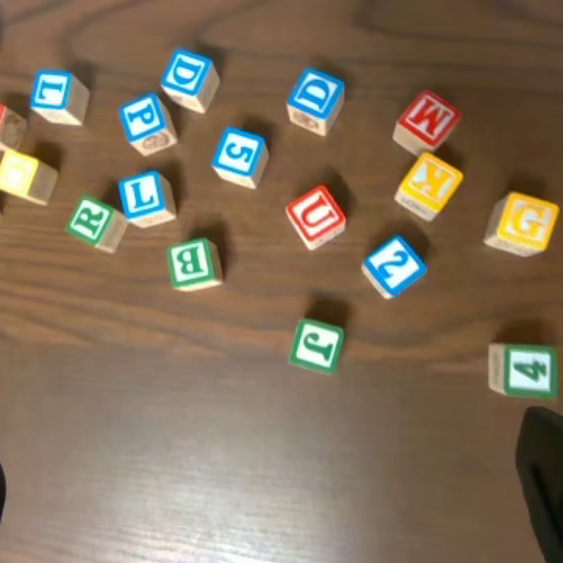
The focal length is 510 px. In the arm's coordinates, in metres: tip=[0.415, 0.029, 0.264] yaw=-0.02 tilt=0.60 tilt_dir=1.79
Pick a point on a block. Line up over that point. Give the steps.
Block: pixel (523, 218)
Going straight down, the gripper lands at: (305, 386)
Offset right in the image ≈ 0.139 m
Offset up in the image ≈ 0.107 m
Image right, in the arm's axes = (cos(yaw), sin(yaw)) = (cos(-0.02), sin(-0.02)) = (1.000, -0.020)
Image up, in the arm's axes = (-sin(yaw), cos(yaw)) = (0.020, 1.000)
Move = offset right × image right + offset up × image up = 0.139 × (1.000, -0.020) + 0.107 × (0.020, 1.000) = (0.141, 0.104) m
New position = tip + move = (0.415, 0.029) + (0.141, 0.104) = (0.556, 0.133) m
Length of the move = √(0.141² + 0.104²) = 0.175 m
Lined up before moving (within 0.02 m)? 0.175 ≥ 0.02, so no
